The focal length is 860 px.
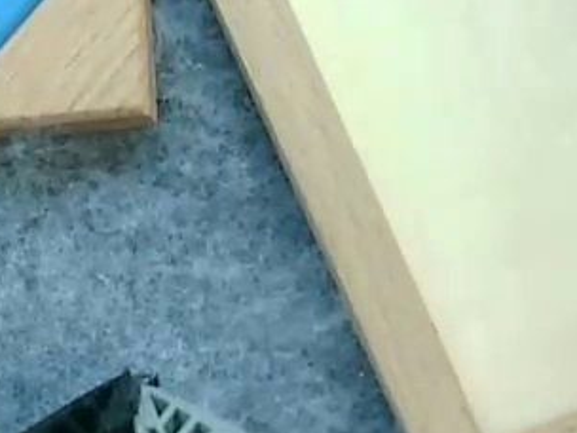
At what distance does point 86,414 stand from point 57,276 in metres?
0.03

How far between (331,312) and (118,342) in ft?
0.11

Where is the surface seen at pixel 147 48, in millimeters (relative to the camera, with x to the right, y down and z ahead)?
(-21, -25, 127)

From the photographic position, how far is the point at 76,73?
0.412 feet

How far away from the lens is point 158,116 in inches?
5.30

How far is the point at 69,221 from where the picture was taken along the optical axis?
0.435ft

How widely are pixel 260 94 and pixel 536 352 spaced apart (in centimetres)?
5.5

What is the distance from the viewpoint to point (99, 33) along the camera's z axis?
127mm

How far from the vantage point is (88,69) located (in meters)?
0.13

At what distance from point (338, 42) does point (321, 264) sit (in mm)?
34

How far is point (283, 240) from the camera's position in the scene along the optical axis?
13.2 centimetres

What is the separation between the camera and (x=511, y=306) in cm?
13.0

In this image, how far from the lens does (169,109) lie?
135 millimetres

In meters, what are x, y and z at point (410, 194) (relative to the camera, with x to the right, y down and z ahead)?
(0.018, -0.003, 0.131)

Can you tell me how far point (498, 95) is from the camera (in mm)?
133

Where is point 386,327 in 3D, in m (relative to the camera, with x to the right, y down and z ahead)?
(0.014, 0.016, 0.123)

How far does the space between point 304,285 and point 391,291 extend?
0.01 meters

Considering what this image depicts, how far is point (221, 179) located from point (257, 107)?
13 mm
